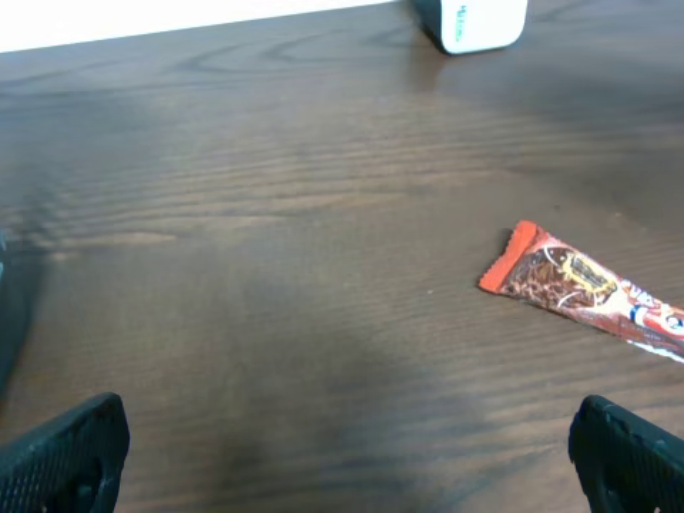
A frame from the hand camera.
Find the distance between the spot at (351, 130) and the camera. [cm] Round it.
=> 38 cm.
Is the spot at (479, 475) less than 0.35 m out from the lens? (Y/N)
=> Y.
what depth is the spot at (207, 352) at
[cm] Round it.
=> 24 cm.
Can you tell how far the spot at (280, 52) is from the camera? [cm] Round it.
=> 48 cm.
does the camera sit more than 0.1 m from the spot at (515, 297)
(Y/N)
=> Y.
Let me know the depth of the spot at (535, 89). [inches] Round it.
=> 17 in.
